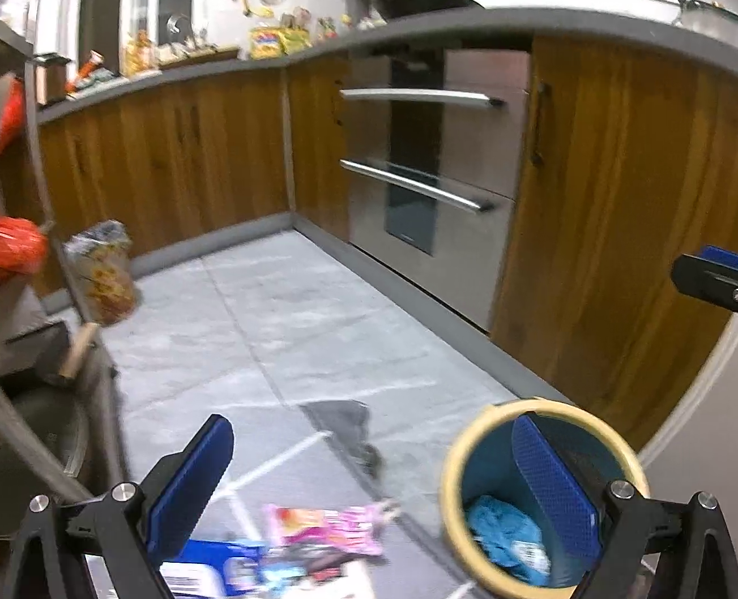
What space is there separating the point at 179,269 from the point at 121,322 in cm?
36.9

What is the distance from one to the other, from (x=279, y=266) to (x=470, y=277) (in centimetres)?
77.7

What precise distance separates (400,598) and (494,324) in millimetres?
605

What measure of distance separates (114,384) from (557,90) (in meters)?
1.196

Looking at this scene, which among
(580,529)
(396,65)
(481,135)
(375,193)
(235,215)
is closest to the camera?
(580,529)

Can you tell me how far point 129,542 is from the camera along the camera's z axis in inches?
1.72

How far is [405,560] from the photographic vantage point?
0.267 metres

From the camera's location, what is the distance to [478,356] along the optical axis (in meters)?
0.822

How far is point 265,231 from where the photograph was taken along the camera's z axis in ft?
4.908

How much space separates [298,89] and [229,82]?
27.9cm

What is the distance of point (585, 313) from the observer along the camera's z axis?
0.530m

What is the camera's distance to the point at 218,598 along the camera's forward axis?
19.8 cm

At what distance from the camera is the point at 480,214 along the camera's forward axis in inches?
26.62

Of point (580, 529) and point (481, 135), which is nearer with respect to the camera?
point (580, 529)

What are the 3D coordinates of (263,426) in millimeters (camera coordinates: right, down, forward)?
(-134, 159, 407)

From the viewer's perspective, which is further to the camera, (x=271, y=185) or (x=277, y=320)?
(x=271, y=185)

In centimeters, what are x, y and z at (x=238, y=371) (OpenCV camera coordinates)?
(-32.9, 17.6, 81.9)

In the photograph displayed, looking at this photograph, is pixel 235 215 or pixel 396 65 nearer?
pixel 396 65

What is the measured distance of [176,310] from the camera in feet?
3.430

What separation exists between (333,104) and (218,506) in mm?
1078

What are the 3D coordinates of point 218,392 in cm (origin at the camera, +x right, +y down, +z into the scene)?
(-36.1, 21.7, 75.7)

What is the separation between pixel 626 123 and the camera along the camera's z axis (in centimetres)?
35.8

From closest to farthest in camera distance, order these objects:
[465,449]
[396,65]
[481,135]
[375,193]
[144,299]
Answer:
[465,449], [481,135], [396,65], [375,193], [144,299]
